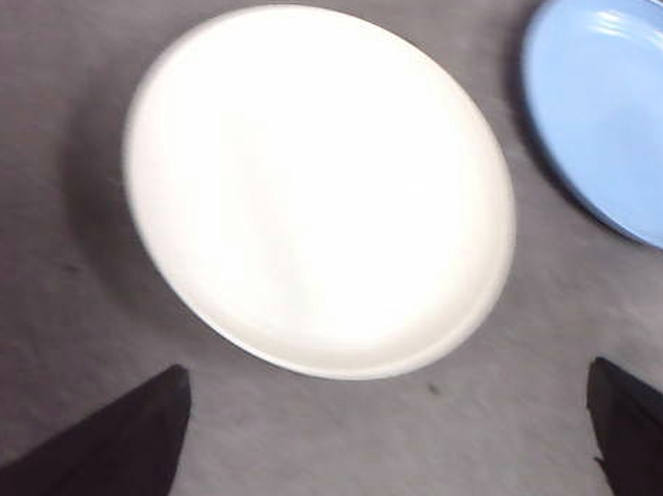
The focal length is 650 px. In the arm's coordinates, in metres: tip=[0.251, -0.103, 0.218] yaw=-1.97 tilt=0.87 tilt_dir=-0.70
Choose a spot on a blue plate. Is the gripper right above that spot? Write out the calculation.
Blue plate: at (648, 120)
Spot straight below the gripper: (251, 477)
Gap right in the picture ≈ 0.256 m
Gap up in the picture ≈ 0.244 m
Picture right, in the arm's axes = (cos(yaw), sin(yaw)) = (cos(-1.97), sin(-1.97)) = (-0.389, -0.921)
Picture up, in the arm's axes = (-sin(yaw), cos(yaw)) = (0.921, -0.389)
Move = gap right × picture right + gap up × picture up = 0.256 × (-0.389, -0.921) + 0.244 × (0.921, -0.389) = (0.125, -0.331) m
Goal = tip + move = (0.251, -0.103) + (0.125, -0.331) = (0.376, -0.434) m
Distance to move = √(0.125² + (-0.331)²) = 0.354 m
Lined up (within 0.02 m)? 0.354 ≥ 0.02, so no
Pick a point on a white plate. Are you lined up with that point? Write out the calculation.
White plate: at (321, 198)
Spot straight below the gripper: (251, 477)
Gap right in the picture ≈ 0.023 m
Gap up in the picture ≈ 0.141 m
Picture right, in the arm's axes = (cos(yaw), sin(yaw)) = (cos(-1.97), sin(-1.97)) = (-0.389, -0.921)
Picture up, in the arm's axes = (-sin(yaw), cos(yaw)) = (0.921, -0.389)
Move = gap right × picture right + gap up × picture up = 0.023 × (-0.389, -0.921) + 0.141 × (0.921, -0.389) = (0.121, -0.076) m
Goal = tip + move = (0.251, -0.103) + (0.121, -0.076) = (0.372, -0.179) m
Distance to move = √(0.121² + (-0.076)²) = 0.143 m
Lined up (within 0.02 m)? 0.143 ≥ 0.02, so no
